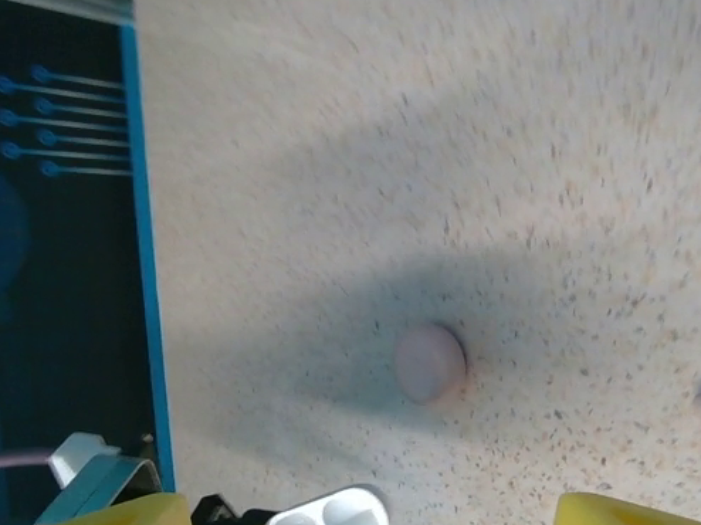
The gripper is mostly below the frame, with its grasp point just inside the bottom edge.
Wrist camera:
The white charging case near (346, 520) is the target. How far do I shift sideways and vertically to align (cm)?
Move 0.8 cm to the left and 9.0 cm down to align with the white charging case near (346, 520).
